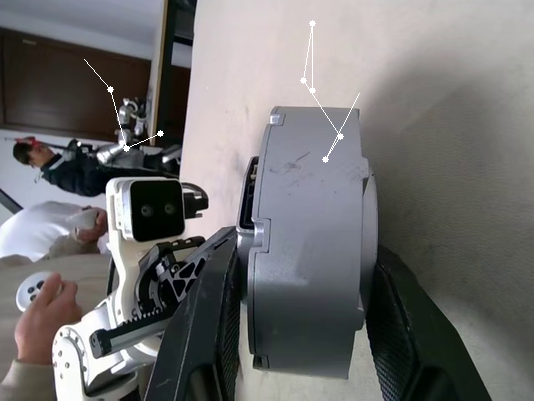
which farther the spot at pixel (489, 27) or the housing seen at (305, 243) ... the spot at pixel (489, 27)
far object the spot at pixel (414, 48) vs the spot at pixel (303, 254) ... the spot at pixel (414, 48)
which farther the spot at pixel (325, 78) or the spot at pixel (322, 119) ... the spot at pixel (325, 78)
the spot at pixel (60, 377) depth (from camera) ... 26.1 cm
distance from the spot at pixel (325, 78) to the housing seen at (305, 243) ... 13.8 cm
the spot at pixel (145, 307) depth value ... 19.5 cm
